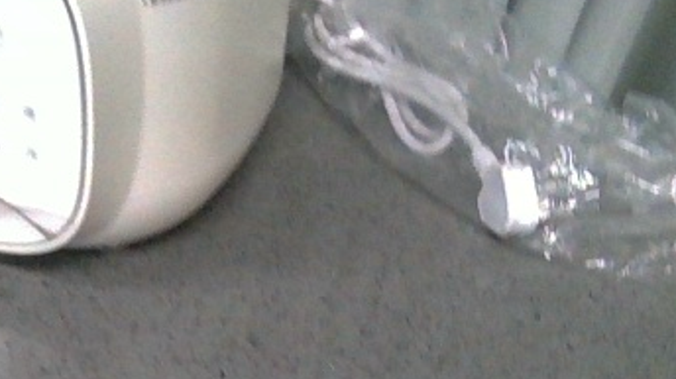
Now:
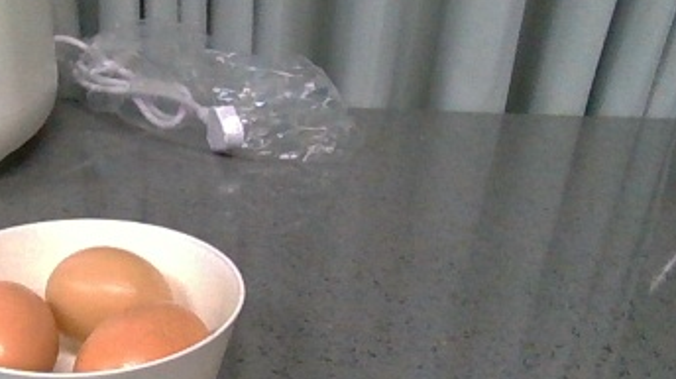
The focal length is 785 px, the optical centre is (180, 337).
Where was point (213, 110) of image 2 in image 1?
[498, 167]
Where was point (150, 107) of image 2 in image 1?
[405, 113]
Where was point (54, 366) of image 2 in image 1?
out of view
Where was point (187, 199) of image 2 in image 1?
[432, 341]
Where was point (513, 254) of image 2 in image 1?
out of view
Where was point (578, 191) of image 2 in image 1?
out of view
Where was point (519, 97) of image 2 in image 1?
out of view
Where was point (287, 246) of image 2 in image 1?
out of view
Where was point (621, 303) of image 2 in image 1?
out of view
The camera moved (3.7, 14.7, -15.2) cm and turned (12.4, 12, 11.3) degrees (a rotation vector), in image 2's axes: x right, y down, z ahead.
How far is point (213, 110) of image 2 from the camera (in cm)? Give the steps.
Same point in image 1: (498, 167)
Lens distortion: small
With the camera's turn undone = (498, 167) rotated by (-12.4, -12, -11.3) degrees = (294, 305)
Disparity in y = 305 - 110 = 195 px
Pixels from centre = 305 - 337 = -32 px
Depth = (focal length · move down - pixels from centre · move ahead) / disparity = (785 · 14.7 - (-32) · (-15.2)) / 195 = (11539.5 - 486.4) / 195 = 11053.1 / 195 = 56.7 cm
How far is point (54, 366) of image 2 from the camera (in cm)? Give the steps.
Same point in image 1: out of view, so can't triangulate
Depth by eye ≈ 29.1 cm
